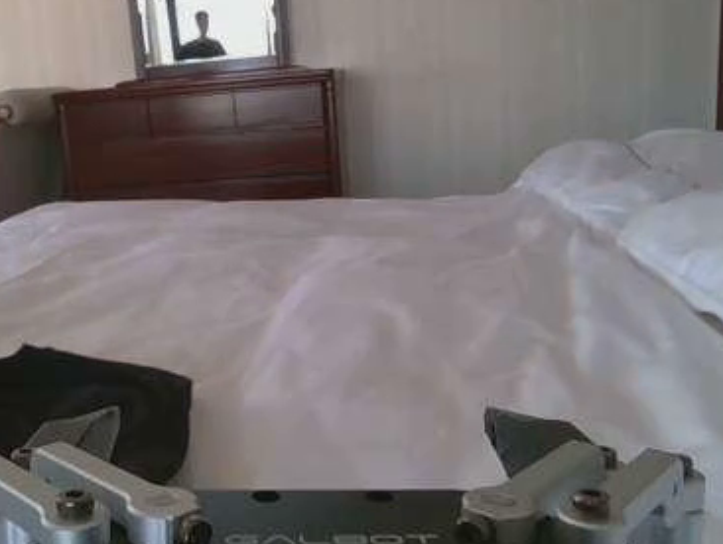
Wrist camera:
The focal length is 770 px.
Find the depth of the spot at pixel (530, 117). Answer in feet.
11.2 feet
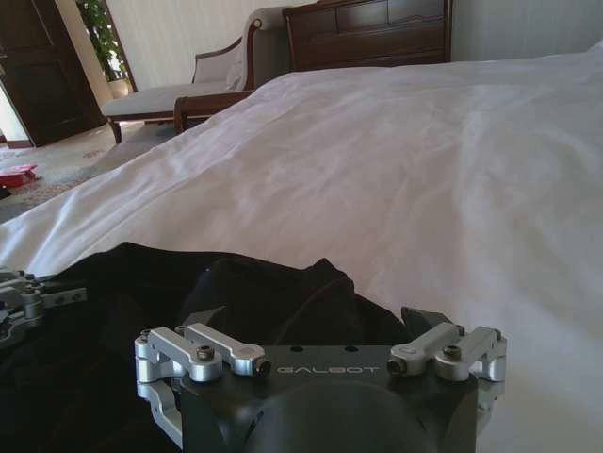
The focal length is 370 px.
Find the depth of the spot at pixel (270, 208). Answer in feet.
1.5 feet
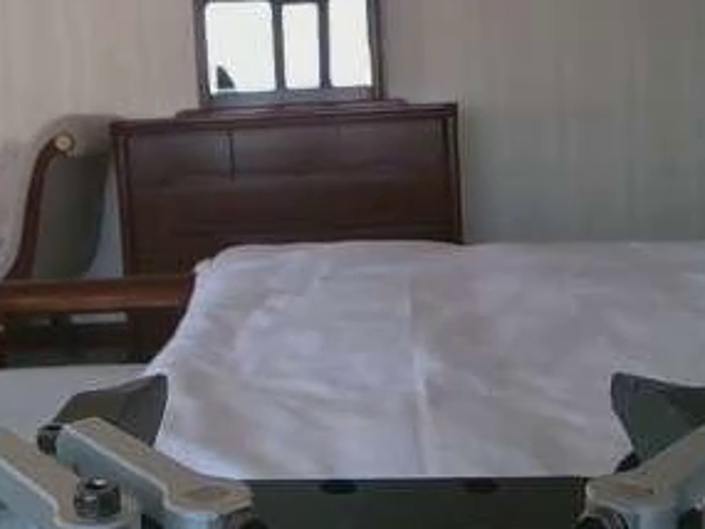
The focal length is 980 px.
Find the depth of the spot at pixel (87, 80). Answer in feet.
12.0 feet
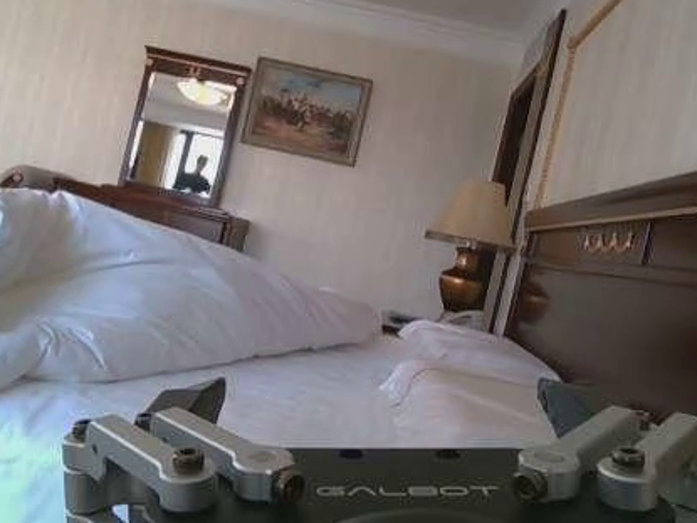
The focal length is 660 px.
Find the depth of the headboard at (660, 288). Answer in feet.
4.5 feet
